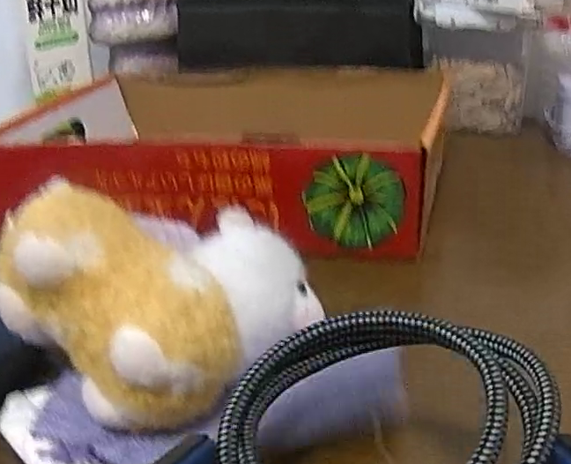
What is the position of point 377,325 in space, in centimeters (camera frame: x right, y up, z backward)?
(2.4, -2.4, -16.8)

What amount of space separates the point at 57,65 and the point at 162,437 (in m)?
0.59

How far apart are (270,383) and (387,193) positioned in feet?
0.72

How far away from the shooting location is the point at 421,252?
384mm

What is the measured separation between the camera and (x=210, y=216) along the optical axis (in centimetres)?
40.2

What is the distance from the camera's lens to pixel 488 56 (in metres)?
0.59

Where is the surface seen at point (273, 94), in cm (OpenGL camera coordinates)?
(-1.3, 12.5, -59.3)

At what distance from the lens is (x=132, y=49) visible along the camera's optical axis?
27.98 inches

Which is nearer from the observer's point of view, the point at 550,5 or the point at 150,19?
the point at 550,5

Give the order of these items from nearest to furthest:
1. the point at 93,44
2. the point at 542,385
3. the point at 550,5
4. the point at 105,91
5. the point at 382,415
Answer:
the point at 542,385
the point at 382,415
the point at 550,5
the point at 105,91
the point at 93,44

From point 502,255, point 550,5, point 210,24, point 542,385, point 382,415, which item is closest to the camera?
point 542,385

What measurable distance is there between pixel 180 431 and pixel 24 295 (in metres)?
0.07

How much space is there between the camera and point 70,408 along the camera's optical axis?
23.2 centimetres

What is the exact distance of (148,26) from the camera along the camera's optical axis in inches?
27.11

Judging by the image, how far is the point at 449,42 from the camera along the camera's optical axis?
603 mm

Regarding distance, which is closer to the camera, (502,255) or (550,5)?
(502,255)

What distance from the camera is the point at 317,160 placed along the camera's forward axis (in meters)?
0.36

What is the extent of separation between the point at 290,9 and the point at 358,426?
0.49 m

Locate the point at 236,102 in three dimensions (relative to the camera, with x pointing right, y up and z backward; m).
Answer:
(-0.047, 0.121, -0.607)

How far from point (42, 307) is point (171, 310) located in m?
0.05

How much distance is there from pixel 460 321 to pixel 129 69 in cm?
54.2

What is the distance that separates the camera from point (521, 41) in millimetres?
569

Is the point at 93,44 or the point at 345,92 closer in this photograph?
the point at 345,92
